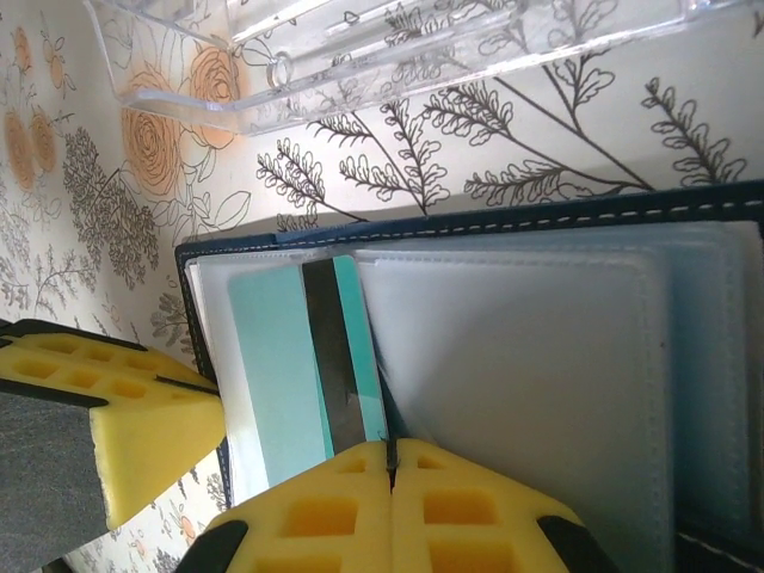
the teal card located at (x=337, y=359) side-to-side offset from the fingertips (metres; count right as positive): -0.011
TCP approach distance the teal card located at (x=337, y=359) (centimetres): 1.4
